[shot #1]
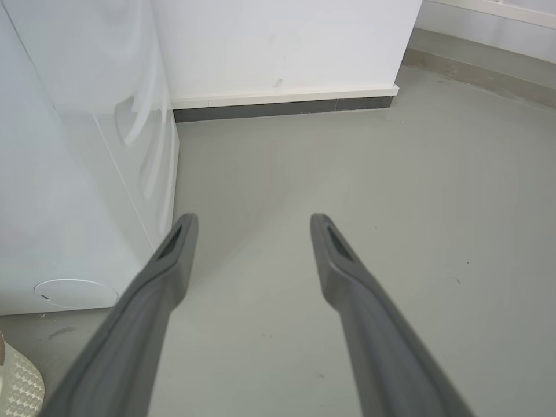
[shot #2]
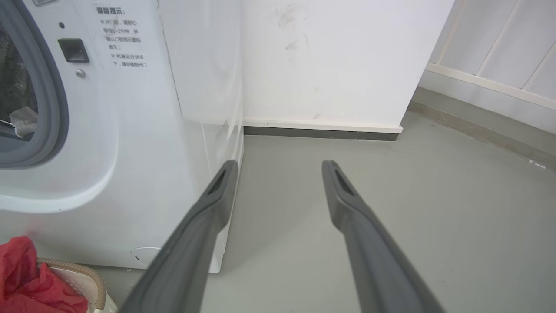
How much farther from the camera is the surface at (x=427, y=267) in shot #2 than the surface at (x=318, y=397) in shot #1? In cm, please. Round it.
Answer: 11 cm
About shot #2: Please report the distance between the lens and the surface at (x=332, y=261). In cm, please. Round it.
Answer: 54 cm
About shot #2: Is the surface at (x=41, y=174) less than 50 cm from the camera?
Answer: Yes
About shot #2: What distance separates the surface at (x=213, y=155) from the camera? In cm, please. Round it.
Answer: 38 cm
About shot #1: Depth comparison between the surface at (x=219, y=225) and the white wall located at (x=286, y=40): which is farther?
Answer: The white wall located at (x=286, y=40)
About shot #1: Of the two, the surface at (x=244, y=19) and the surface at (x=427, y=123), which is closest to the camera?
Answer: The surface at (x=244, y=19)
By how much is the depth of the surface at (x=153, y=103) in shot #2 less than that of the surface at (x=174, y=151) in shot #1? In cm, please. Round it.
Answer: 51 cm
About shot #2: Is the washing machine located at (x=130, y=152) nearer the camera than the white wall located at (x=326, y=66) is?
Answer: Yes
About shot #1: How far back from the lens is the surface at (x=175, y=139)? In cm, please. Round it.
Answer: 76 cm
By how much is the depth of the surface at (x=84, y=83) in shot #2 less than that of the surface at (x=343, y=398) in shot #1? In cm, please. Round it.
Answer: 21 cm
